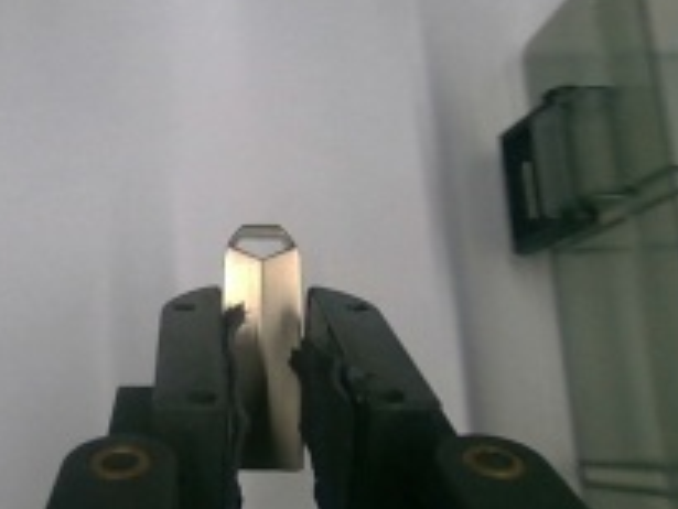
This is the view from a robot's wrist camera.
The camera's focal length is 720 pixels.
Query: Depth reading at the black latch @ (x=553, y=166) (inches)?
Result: 5.7
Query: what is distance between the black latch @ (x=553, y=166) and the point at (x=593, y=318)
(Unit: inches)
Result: 1.2
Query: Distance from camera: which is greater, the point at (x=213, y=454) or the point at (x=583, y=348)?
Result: point at (x=583, y=348)
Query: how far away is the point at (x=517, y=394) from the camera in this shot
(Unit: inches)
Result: 6.3
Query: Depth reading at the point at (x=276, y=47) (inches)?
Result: 6.5
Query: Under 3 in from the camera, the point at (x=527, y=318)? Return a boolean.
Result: False
